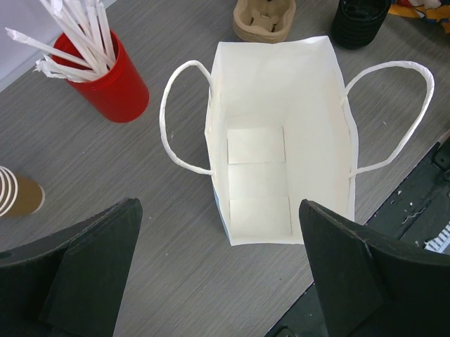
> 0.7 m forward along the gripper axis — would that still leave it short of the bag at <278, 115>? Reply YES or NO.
NO
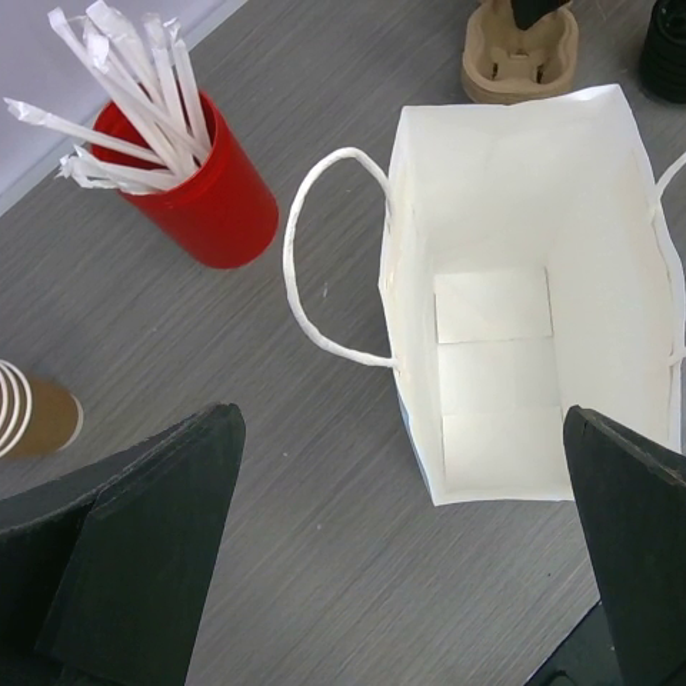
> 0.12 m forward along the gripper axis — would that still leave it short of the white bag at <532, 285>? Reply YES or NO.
YES
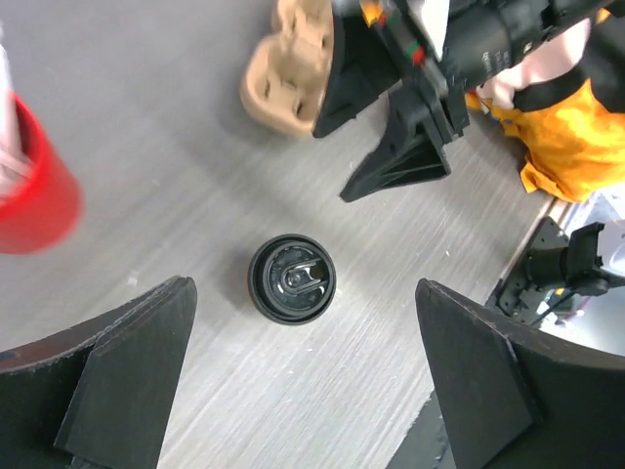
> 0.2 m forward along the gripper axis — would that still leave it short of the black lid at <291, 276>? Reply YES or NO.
NO
